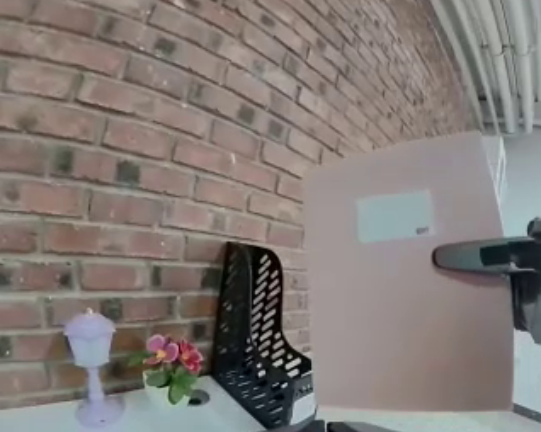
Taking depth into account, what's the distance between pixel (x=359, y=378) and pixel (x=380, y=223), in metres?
About 0.187 metres.
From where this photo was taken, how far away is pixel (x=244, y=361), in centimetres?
About 42.9 centimetres.
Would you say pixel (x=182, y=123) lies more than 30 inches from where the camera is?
No.
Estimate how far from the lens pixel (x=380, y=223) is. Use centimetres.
About 28.7 centimetres.
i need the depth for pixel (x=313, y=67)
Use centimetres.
About 67.6 centimetres.
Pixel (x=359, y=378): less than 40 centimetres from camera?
Yes.
